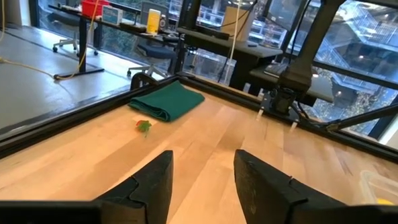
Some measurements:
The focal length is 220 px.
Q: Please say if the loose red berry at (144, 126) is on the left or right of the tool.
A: left
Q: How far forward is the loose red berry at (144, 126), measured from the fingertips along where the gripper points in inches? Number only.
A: 12.4
